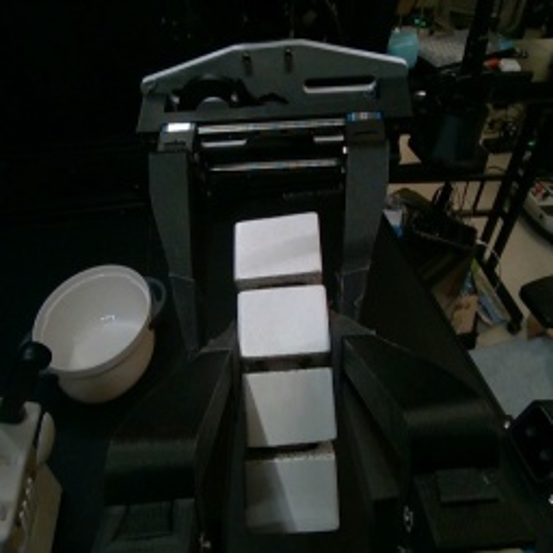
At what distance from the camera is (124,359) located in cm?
32.6

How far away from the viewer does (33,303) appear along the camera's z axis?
1.420ft

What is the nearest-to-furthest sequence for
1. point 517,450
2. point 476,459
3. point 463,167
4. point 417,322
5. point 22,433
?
point 476,459 → point 22,433 → point 517,450 → point 417,322 → point 463,167

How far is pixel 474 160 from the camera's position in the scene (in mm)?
655

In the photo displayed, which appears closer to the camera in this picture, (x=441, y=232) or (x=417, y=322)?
(x=417, y=322)

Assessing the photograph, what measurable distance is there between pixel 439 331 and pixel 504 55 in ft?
2.639

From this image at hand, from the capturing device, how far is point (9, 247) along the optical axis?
49.6 centimetres

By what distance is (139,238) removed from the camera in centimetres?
51.8

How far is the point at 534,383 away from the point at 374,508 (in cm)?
60.0

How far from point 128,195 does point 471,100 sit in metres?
0.650

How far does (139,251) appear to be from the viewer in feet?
1.641

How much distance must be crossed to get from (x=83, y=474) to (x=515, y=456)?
0.411 metres

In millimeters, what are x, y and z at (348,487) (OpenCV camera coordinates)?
(66, 145, 312)

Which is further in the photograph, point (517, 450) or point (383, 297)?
point (383, 297)

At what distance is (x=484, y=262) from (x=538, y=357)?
0.953 metres

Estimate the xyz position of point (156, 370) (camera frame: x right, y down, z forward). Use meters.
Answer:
(-0.134, 0.076, 0.374)

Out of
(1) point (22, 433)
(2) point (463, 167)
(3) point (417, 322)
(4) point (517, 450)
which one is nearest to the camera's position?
(1) point (22, 433)

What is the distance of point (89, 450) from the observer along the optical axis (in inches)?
12.58

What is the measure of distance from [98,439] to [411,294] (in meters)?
0.399

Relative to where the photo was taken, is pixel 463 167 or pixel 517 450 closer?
pixel 517 450

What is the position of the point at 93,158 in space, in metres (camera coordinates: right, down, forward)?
(-0.334, -0.164, 0.611)

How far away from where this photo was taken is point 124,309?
0.399m

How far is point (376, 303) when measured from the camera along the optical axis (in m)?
0.455
